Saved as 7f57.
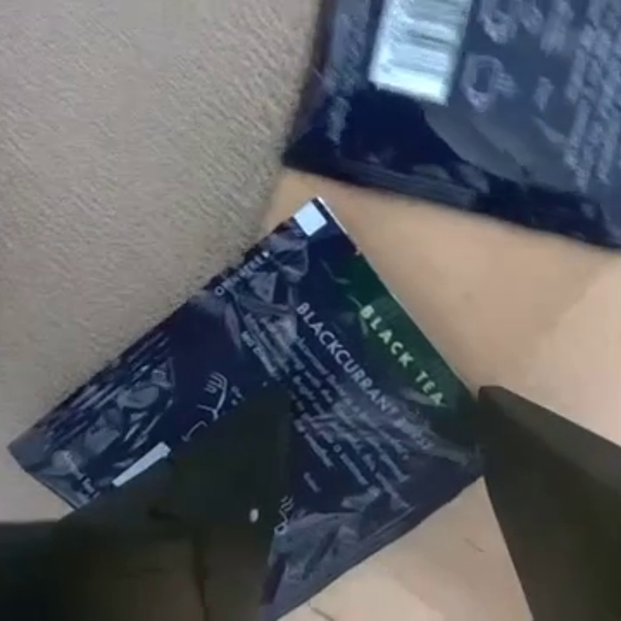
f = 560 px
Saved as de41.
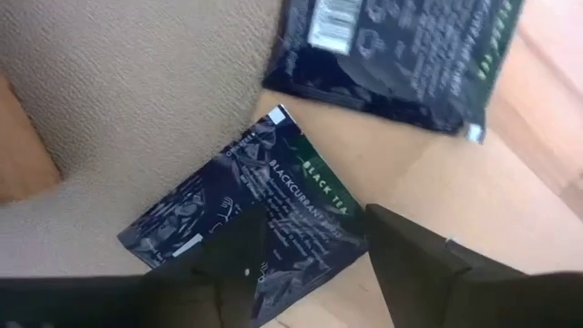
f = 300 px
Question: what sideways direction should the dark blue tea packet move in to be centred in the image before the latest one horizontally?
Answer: left

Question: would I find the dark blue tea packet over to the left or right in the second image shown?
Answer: right

